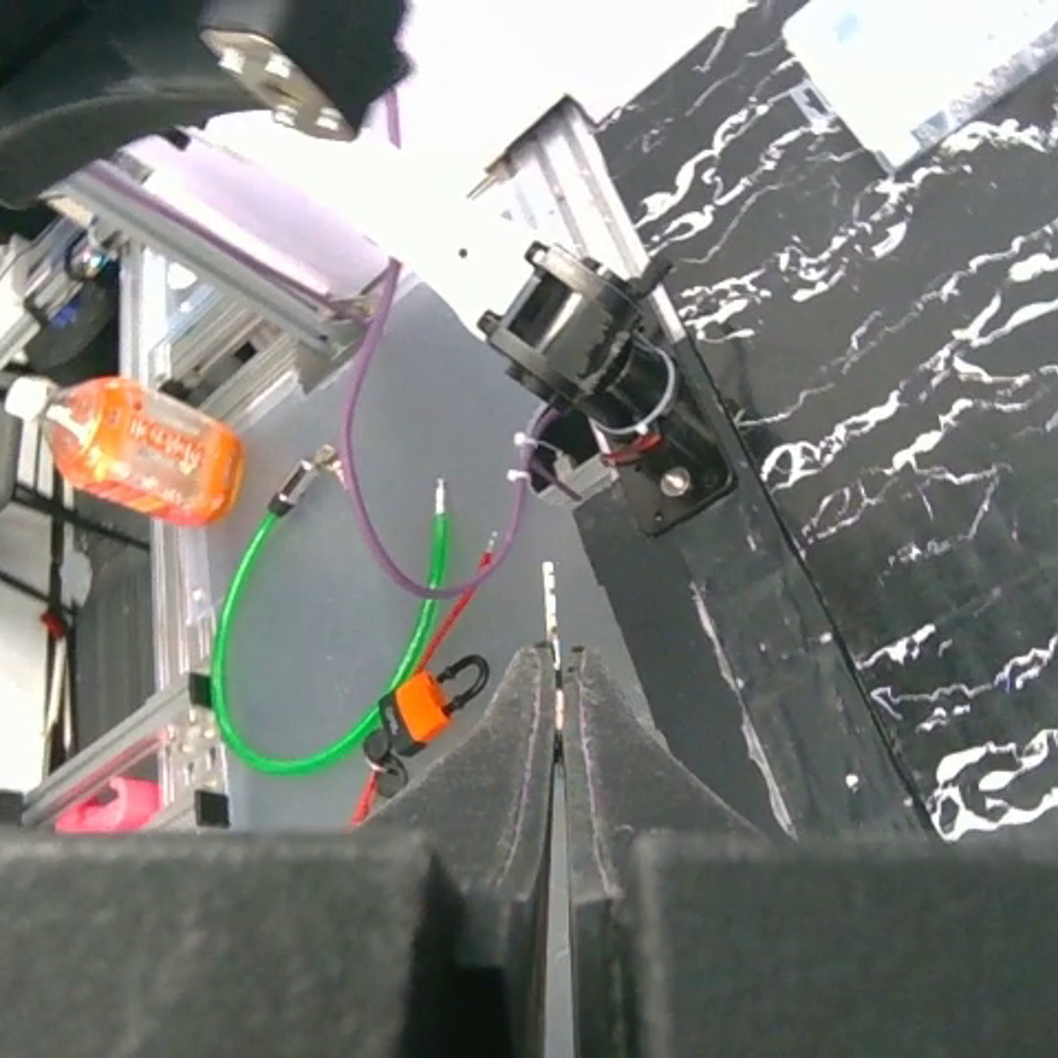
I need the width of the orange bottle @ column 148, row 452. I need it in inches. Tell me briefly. That'd be about 4.0 inches.
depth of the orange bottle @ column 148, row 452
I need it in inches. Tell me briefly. Close to 32.9 inches.
